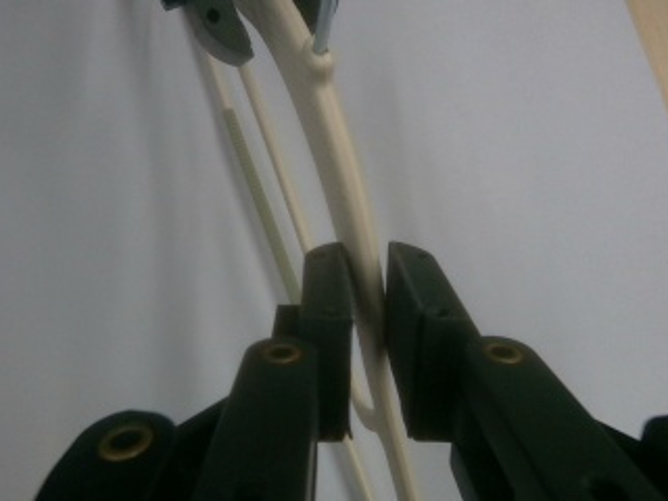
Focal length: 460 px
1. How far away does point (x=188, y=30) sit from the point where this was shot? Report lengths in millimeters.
241 millimeters
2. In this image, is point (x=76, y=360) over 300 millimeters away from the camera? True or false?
false
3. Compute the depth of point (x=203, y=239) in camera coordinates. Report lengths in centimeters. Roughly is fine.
21 centimeters
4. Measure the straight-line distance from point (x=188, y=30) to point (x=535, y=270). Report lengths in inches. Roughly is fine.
9 inches
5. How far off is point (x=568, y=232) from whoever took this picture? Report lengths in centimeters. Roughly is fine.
27 centimeters
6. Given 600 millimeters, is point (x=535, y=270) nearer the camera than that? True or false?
true
